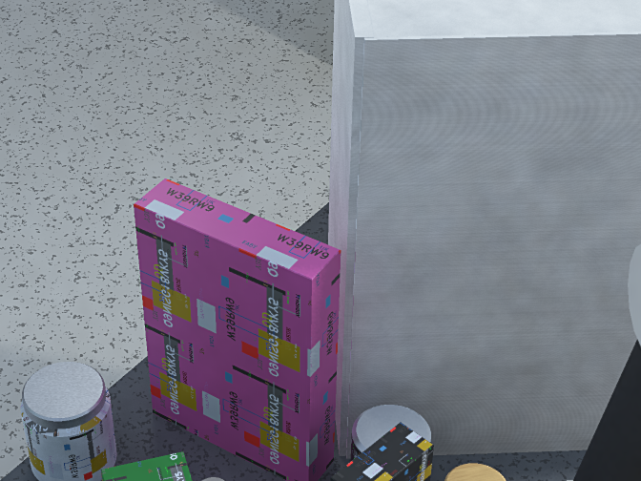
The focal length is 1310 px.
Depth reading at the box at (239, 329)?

About 1.22 m.

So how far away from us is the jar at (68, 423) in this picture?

About 1.24 m.

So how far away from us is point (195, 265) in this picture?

About 1.21 m.

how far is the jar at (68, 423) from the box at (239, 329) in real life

About 0.19 m.

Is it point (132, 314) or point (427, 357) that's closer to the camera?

Point (427, 357).

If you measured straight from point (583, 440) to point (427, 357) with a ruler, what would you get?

About 0.21 m.

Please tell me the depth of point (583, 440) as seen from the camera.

About 1.35 m.

